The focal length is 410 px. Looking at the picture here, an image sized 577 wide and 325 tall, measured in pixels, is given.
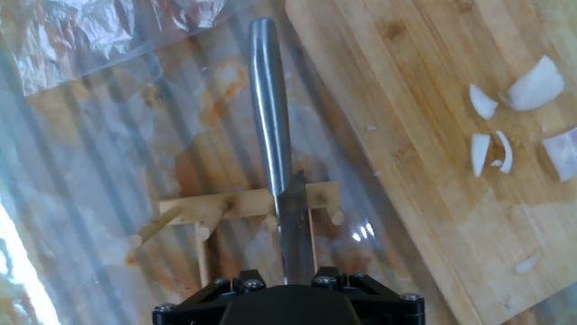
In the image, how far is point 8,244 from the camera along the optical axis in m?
0.372

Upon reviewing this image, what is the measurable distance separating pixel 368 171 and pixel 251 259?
0.440ft

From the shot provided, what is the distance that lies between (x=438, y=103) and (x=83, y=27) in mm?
313

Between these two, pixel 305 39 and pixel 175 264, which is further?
pixel 175 264

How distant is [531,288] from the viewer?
1.186 ft

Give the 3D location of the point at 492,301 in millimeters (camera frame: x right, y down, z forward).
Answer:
(178, 118, 363)

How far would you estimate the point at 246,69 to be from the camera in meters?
0.362

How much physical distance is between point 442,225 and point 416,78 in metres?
0.129

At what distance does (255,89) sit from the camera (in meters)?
0.268

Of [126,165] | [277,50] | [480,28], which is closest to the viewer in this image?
[277,50]

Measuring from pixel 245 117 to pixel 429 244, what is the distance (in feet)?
0.646

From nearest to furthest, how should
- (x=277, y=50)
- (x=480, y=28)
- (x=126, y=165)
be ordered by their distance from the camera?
(x=277, y=50) → (x=480, y=28) → (x=126, y=165)

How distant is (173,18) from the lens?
35.4 centimetres

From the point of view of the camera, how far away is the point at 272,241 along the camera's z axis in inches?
14.70

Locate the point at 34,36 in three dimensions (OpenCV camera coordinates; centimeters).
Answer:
(-22.5, -11.5, 35.5)

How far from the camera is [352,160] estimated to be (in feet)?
1.206

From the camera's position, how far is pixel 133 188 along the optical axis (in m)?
0.369

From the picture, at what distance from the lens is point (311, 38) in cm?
34.4

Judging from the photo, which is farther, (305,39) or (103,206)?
(103,206)

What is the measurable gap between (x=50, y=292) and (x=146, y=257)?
0.096 metres

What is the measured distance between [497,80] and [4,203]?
44.7 centimetres

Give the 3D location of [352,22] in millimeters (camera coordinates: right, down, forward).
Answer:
(51, -122, 342)

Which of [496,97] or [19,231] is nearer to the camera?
[496,97]
